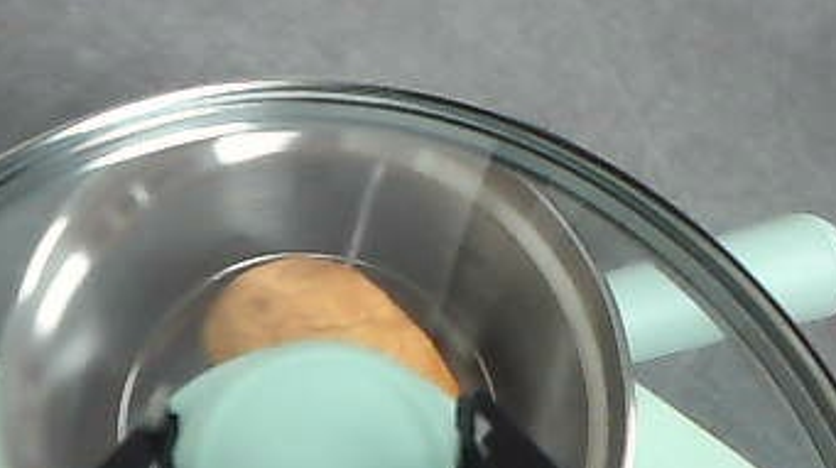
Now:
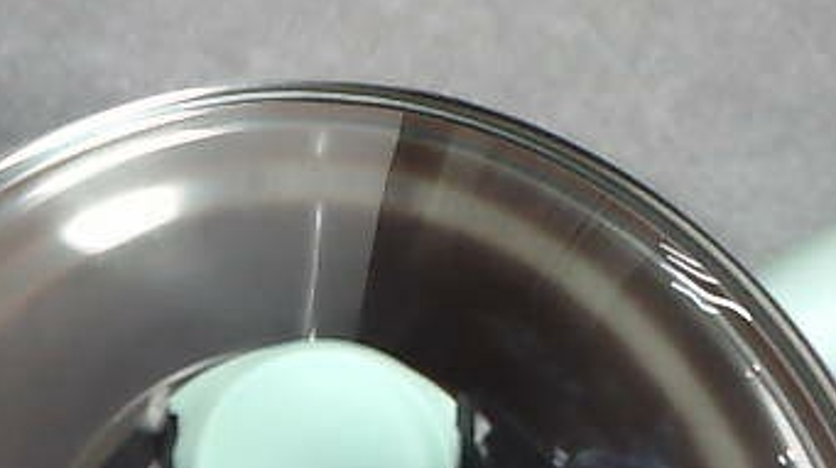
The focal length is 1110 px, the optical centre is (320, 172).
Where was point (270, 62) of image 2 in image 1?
[364, 62]
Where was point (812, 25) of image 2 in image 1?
[797, 108]
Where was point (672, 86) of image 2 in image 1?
[673, 136]
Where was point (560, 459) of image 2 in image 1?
moved
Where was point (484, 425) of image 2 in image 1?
on the gripper
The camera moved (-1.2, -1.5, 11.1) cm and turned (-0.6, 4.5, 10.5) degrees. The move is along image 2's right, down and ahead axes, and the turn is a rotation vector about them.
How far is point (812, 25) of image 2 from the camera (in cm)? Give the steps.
Same point in image 1: (797, 108)
Lens distortion: small
Corrected for the turn = (797, 108) rotated by (0.6, -4.5, -10.5) degrees = (678, 23)
Disparity in x = 678 - 812 = -134 px
Pixels from centre = 678 - 320 = 358 px
Depth = (focal length * move right - pixels from centre * move ahead) / disparity = (1110 * (-1.2) - 358 * 11.1) / (-134) = (-1332 - 3973.8) / (-134) = -5305.8 / (-134) = 39.6 cm
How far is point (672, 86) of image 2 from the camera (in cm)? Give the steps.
Same point in image 1: (673, 136)
Lens distortion: small
Corrected for the turn = (673, 136) rotated by (0.6, -4.5, -10.5) degrees = (567, 71)
Disparity in x = 567 - 672 = -105 px
Pixels from centre = 567 - 320 = 247 px
Depth = (focal length * move right - pixels from centre * move ahead) / disparity = (1110 * (-1.2) - 247 * 11.1) / (-105) = (-1332 - 2741.7) / (-105) = -4073.7 / (-105) = 38.8 cm
